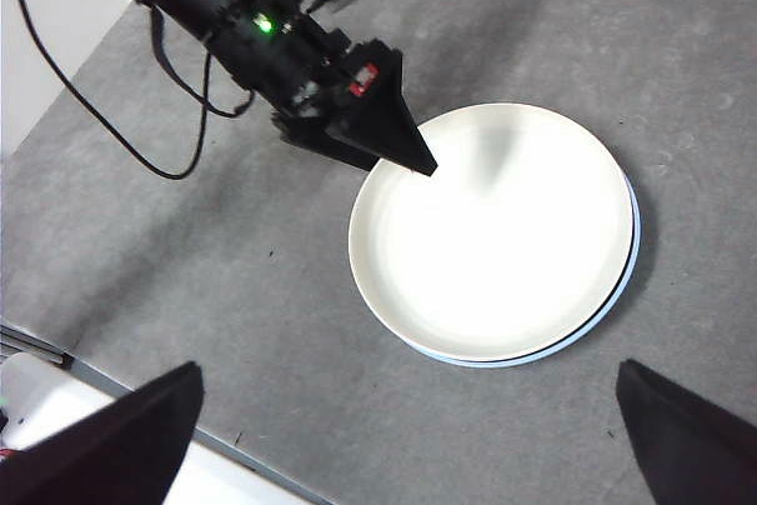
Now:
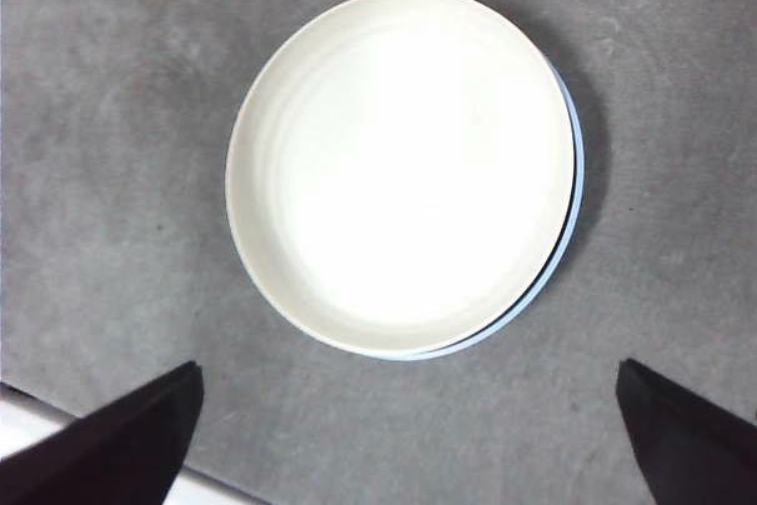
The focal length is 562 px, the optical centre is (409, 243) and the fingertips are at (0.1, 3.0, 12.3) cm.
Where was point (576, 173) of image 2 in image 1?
[632, 249]
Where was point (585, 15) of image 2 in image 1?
[646, 147]
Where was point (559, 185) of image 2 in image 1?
[614, 257]
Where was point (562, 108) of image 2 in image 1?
[627, 202]
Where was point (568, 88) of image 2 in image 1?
[634, 190]
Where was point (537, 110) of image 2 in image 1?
[605, 202]
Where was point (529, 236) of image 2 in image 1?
[585, 290]
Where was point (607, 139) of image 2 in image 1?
[657, 232]
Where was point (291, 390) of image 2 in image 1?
[357, 395]
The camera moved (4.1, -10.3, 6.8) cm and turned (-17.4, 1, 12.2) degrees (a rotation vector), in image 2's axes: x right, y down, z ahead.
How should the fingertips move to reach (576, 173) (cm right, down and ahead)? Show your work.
Same point in image 1: (632, 249)
Lens distortion: small
With the camera's turn undone = (632, 249) rotated by (17.4, -1, -12.2) degrees = (610, 25)
Disparity in y = 25 - 173 = -148 px
Pixels from centre = 25 - 243 = -218 px
Depth = (focal length * move down - pixels from centre * move ahead) / disparity = (562 * (-10.3) - (-218) * 6.8) / (-148) = (-5788.6 - (-1482.4)) / (-148) = -4306.2 / (-148) = 29.1 cm
Right of the camera = (x - centre x) * depth / focal length = (576 - 409) * 29.1 / 562 = 8.6 cm
Down from the camera = (y - centre y) * depth / focal length = (173 - 243) * 29.1 / 562 = -3.6 cm
From the fingertips = (right, down, depth) - fingertips = (8.6, -3.6, 29.1) - (0.1, 3.0, 12.3) = (8.5, -6.6, 16.8) cm
If I closed now, would that point be between the fingertips? no
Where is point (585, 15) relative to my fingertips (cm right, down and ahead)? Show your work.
Same point in image 1: (646, 147)
Lens distortion: small
With the camera's turn undone = (646, 147) rotated by (17.4, -1, -12.2) degrees = (615, -97)
Disparity in y = -97 - 15 = -112 px
Pixels from centre = -97 - 243 = -340 px
Depth = (focal length * move down - pixels from centre * move ahead) / disparity = (562 * (-10.3) - (-340) * 6.8) / (-112) = (-5788.6 - (-2312)) / (-112) = -3476.6 / (-112) = 31.0 cm
Right of the camera ≈ 9.6 cm
Down from the camera ≈ -12.5 cm
From the fingertips = (right, down, depth) - fingertips = (9.6, -12.5, 31.0) - (0.1, 3.0, 12.3) = (9.5, -15.5, 18.7) cm
If I closed now, would that point be between the fingertips? no
